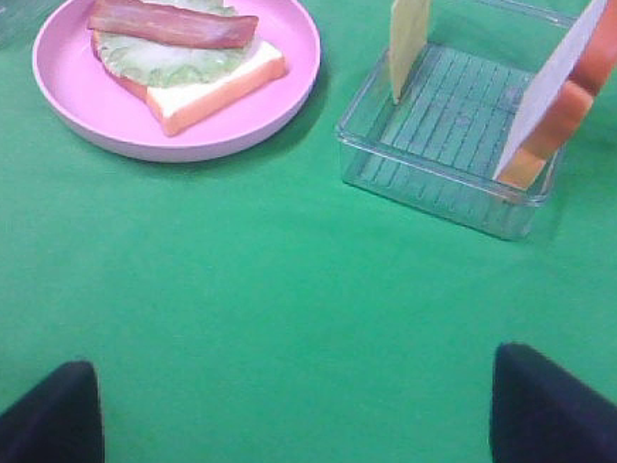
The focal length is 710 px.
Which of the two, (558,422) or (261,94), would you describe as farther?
(261,94)

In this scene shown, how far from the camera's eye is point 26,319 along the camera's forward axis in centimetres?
38.9

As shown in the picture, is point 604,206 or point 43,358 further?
point 604,206

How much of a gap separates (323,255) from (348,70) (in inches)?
7.02

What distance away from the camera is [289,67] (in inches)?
20.67

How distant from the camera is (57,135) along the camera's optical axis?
0.478 metres

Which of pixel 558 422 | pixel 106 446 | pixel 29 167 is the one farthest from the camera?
pixel 29 167

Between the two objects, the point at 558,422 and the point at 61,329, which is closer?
the point at 558,422

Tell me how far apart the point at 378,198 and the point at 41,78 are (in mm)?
239

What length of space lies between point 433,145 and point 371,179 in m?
0.062

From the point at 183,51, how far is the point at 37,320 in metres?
0.219

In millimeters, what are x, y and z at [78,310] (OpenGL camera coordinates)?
(-129, -44, -394)

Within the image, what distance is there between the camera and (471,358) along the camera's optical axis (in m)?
0.391

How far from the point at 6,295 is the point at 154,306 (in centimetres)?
8.4

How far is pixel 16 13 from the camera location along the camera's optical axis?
55.9 cm

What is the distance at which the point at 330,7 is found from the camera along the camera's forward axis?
0.588 meters

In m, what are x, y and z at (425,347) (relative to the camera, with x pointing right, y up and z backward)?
(0.064, -0.064, -0.393)

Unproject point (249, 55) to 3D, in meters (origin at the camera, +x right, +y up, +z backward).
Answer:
(-0.043, 0.128, -0.512)

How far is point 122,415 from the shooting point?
0.359 metres

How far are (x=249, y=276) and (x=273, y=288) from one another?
1.6 centimetres

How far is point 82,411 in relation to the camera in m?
0.107

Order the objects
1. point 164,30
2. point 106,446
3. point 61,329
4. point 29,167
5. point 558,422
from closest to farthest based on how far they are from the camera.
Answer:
point 558,422 < point 106,446 < point 61,329 < point 29,167 < point 164,30

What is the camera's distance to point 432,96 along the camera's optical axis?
0.525m
